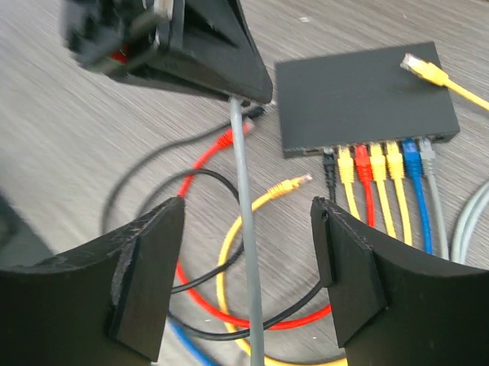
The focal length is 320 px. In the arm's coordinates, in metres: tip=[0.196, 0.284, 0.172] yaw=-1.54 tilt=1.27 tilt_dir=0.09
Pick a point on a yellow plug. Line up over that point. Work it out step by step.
Yellow plug: pixel (289, 185)
Spot straight below the gripper: (279, 253)
Offset right in the picture ~ 0.013 m
Offset up in the picture ~ 0.060 m
Picture right, in the arm's axes = (cos(yaw), sin(yaw)) = (cos(-1.54), sin(-1.54)) = (0.031, -1.000)
Picture up, in the arm's axes = (-sin(yaw), cos(yaw)) = (1.000, 0.031)
Move = offset right * picture right + offset up * picture up = 0.013 * (0.031, -1.000) + 0.060 * (1.000, 0.031) = (0.060, -0.011) m
Target = tip + move = (0.196, 0.284) + (0.060, -0.011) = (0.256, 0.273) m
Length of the move = sqrt(0.060**2 + (-0.011)**2) = 0.061 m
Lined up before the move (within 0.02 m)? 0.061 >= 0.02, so no
